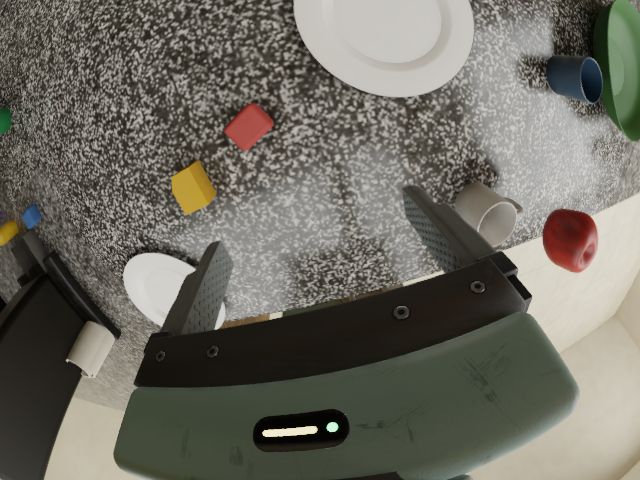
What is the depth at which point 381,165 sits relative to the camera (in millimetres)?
415

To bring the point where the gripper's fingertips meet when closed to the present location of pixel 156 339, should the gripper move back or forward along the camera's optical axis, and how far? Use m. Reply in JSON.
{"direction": "back", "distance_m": 0.081}

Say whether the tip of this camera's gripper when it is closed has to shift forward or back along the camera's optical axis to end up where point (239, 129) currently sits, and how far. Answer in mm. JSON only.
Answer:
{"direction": "forward", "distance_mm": 185}

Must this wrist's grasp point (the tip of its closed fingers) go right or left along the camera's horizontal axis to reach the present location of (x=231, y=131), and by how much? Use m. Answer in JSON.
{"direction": "left", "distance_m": 0.123}

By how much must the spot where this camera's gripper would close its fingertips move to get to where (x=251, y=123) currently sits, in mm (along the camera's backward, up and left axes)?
(-182, 157, 92)

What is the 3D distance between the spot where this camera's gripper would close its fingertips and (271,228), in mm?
333

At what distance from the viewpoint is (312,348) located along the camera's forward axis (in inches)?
2.23

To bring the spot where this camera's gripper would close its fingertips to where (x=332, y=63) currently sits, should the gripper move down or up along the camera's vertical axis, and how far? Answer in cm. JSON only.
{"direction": "up", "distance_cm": 24.2}

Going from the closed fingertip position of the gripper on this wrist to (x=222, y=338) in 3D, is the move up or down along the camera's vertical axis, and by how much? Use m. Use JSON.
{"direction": "down", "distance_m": 0.035}

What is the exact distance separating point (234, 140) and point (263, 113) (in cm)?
5.8

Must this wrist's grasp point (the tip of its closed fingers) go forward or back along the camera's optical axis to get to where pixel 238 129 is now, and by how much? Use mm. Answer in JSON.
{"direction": "forward", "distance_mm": 185}

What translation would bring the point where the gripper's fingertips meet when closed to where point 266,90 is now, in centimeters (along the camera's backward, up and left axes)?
(-19.1, 21.8, 7.6)

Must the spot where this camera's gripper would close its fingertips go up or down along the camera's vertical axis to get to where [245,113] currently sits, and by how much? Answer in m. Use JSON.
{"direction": "up", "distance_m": 0.170}

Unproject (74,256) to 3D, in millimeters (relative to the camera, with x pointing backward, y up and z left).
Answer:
(-494, -46, 678)

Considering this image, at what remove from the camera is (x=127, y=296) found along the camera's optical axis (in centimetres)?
57.1

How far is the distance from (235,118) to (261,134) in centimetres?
4.5

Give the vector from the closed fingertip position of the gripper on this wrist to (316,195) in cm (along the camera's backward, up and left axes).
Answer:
(-28.9, 6.9, 0.2)

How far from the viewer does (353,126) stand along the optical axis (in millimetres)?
379

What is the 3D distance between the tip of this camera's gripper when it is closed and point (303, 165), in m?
0.284

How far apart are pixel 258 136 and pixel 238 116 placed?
0.042 m
